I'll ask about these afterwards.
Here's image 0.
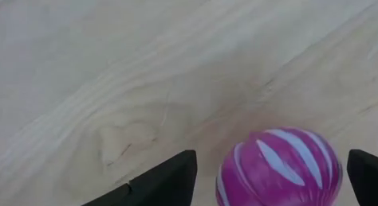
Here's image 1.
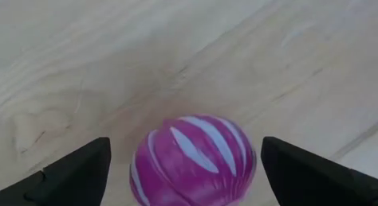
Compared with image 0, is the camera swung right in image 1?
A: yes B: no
A
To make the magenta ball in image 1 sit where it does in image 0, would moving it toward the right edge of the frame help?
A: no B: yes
B
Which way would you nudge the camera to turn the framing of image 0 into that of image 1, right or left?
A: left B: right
B
